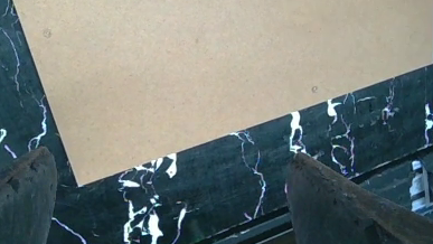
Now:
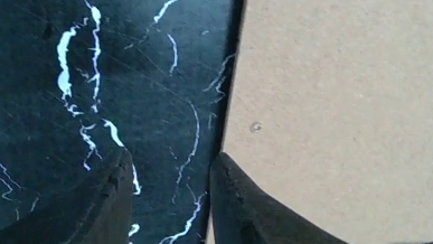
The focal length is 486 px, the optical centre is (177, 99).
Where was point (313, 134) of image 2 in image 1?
[100, 34]
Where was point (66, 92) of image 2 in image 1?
out of view
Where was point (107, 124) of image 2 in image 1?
out of view
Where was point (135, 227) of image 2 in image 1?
[4, 132]
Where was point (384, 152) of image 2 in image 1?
[170, 41]
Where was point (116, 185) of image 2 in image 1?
on the gripper
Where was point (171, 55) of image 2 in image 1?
out of view
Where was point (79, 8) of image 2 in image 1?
out of view
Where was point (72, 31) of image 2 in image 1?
out of view
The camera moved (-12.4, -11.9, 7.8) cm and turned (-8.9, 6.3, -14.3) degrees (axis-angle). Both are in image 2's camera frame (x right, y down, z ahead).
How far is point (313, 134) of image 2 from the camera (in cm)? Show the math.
In image 1: (100, 34)
Lens distortion: small
Without the rotation = (100, 34) rotated by (8.9, -6.3, 14.3) degrees = (70, -72)
Disparity in x = 70 - 313 = -243 px
Pixels from centre = 70 - 177 = -107 px
Depth = (focal length × move right - pixels from centre × move ahead) / disparity = (486 × (-12.4) - (-107) × 7.8) / (-243) = (-6026.4 - (-834.6)) / (-243) = -5191.8 / (-243) = 21.4 cm
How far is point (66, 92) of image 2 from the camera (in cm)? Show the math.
In image 1: out of view, so can't triangulate
Depth ≈ 17.1 cm
